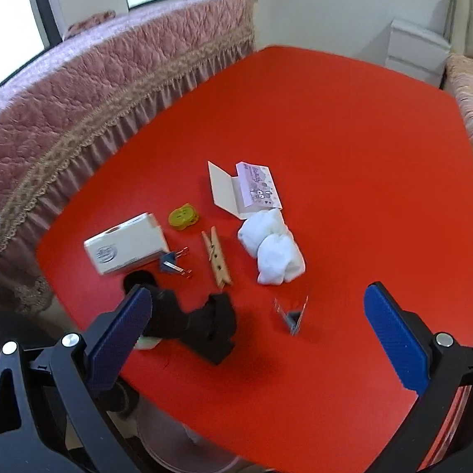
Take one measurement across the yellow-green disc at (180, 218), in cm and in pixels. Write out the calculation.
Physical size: about 3.2 cm
Opposite edges: (169, 225), (196, 210)
Size in pixels = sqrt((196 - 169)^2 + (225 - 210)^2) = 31 px
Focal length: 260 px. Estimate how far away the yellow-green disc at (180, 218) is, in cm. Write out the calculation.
Distance from the camera = focal length * physical size / size in pixels = 260 * 3.2 / 31 = 26.8 cm
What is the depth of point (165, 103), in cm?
45.8
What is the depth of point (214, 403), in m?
0.16
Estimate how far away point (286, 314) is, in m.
0.19
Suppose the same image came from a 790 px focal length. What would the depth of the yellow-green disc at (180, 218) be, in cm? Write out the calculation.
Distance from the camera = focal length * physical size / size in pixels = 790 * 3.2 / 31 = 81.5 cm
